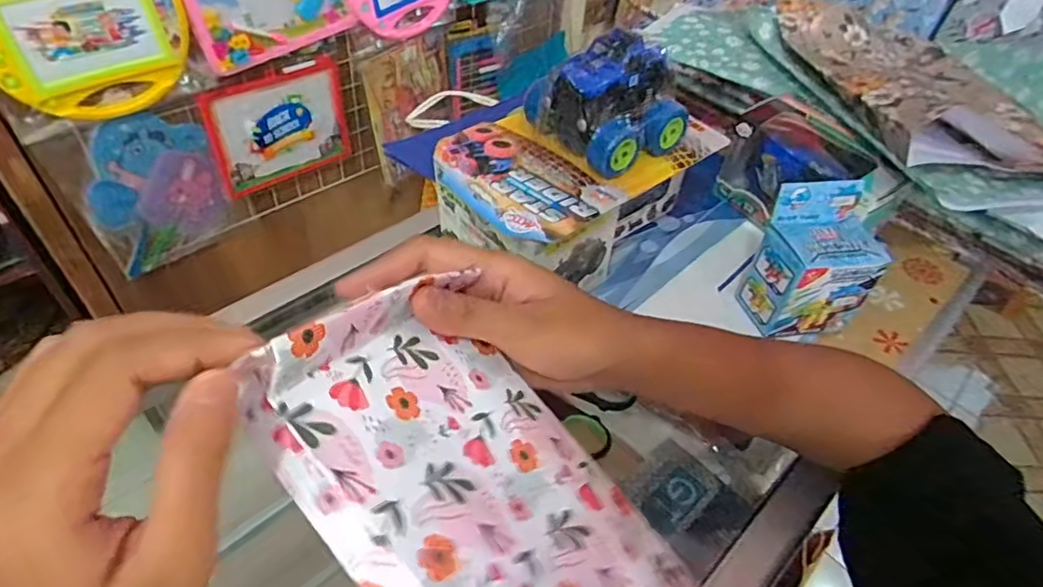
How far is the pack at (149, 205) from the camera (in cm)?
112.7
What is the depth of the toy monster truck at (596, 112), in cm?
43.6
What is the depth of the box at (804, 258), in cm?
44.9
